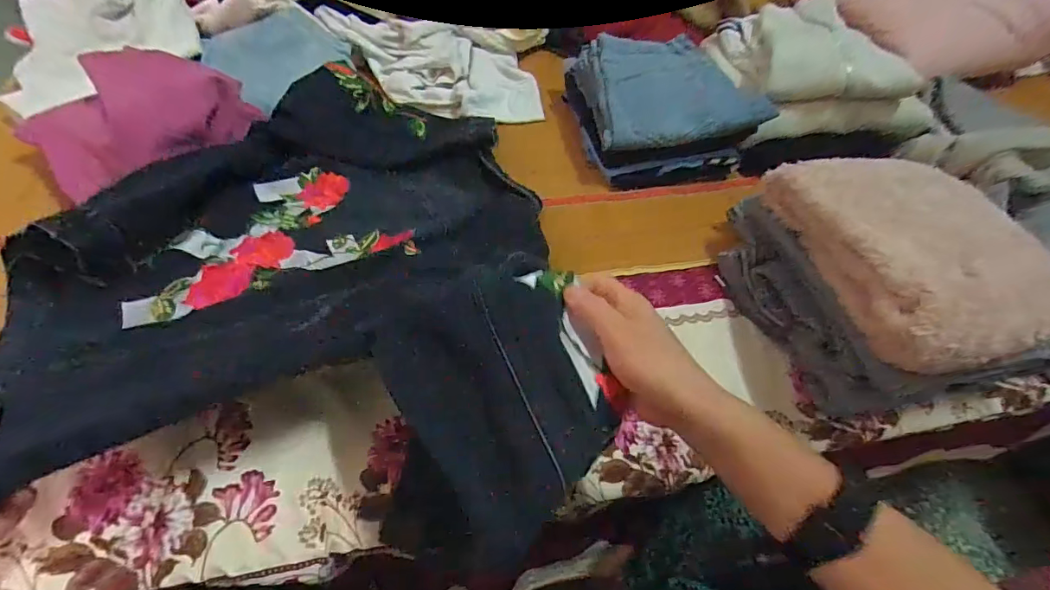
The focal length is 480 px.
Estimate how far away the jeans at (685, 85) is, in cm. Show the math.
Opposite edges: (594, 121), (777, 108)
Actual size ≈ 28.4 cm
Apparent size = sqrt((777 - 594)^2 + (121 - 108)^2) = 183 px
Distance = focal length * actual size / apparent size = 480 * 28.4 / 183 = 74.5 cm
